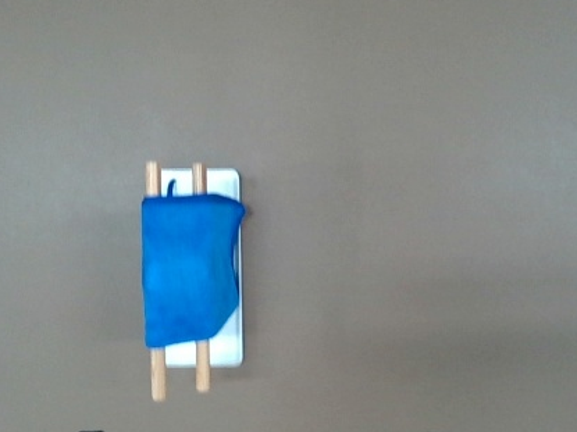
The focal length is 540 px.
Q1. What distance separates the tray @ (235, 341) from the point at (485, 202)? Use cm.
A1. About 35.1 cm.

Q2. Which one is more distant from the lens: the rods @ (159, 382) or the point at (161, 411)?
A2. The point at (161, 411).

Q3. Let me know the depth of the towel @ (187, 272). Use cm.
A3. About 54.3 cm.

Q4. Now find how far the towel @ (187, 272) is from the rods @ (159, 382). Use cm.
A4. About 11.7 cm.

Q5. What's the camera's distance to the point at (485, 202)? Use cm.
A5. About 65.7 cm.

